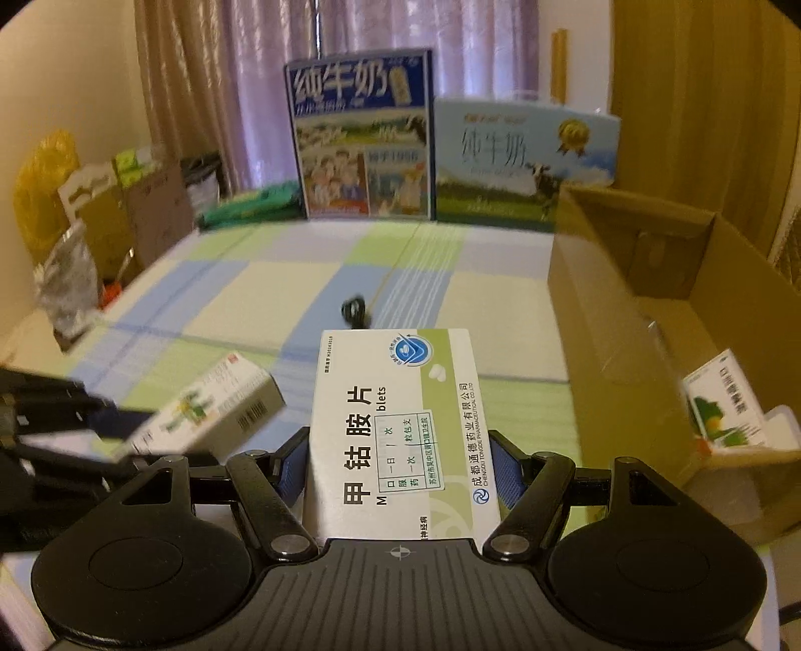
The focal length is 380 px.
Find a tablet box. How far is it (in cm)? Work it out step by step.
Pixel: (395, 426)
Endpoints: (309, 433), (489, 439)
Apparent span = sqrt((489 - 309)^2 + (439 - 433)^2) = 180 px
Actual span: about 6.4 cm
Distance from the camera = focal length * actual span / apparent span = 380 * 6.4 / 180 = 13.5 cm
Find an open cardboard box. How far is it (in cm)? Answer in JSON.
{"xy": [601, 326], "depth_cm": 22.5}
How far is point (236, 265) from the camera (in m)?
0.509
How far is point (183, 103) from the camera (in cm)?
130.5
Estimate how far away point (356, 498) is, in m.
0.115
